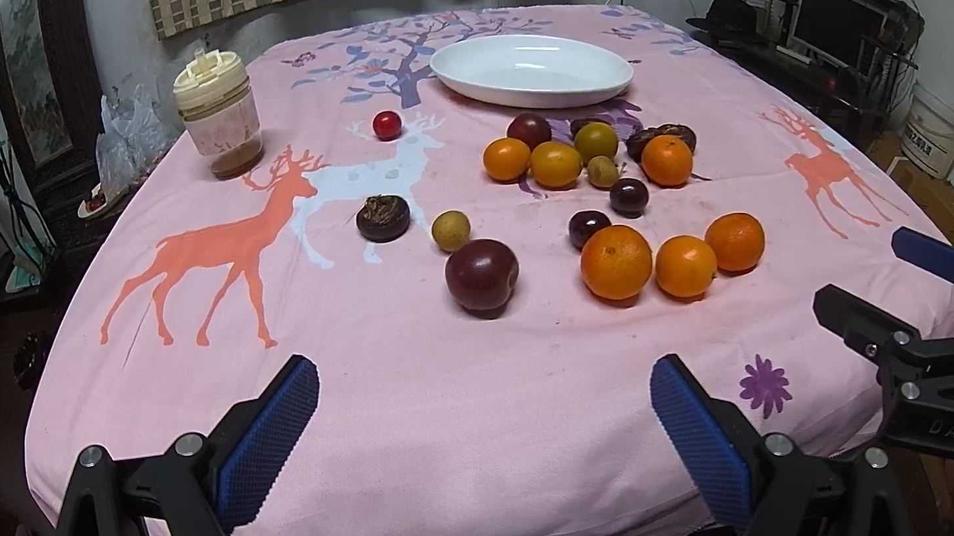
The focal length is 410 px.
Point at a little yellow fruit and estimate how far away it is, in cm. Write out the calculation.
Position in the image: (450, 230)
Opposite edges: (434, 241), (469, 219)
Span in pixels = √((469 - 434)² + (241 - 219)²) = 41 px
Actual span ≈ 2.6 cm
Depth = focal length · actual span / span in pixels = 410 · 2.6 / 41 = 26.0 cm
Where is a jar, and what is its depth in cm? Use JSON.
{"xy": [218, 117], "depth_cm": 31.6}
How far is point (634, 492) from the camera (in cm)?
14.5
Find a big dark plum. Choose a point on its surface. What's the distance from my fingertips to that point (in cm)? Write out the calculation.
Where the fingertips would meet: at (482, 352), depth ≈ 13.1 cm
Big dark plum: at (482, 276), depth ≈ 21.3 cm
Ahead = object depth - fingertip depth = 21.3 - 13.1 = 8.2 cm
Right of the fingertips ≈ 0.0 cm
Down from the fingertips ≈ -1.9 cm
Total distance = √(ahead² + right² + down²) = √(8.2² + 0.0² + (-1.9)²) = 8.4 cm
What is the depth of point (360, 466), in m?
0.155
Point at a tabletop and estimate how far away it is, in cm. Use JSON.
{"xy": [463, 407], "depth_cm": 17.9}
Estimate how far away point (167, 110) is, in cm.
96.0
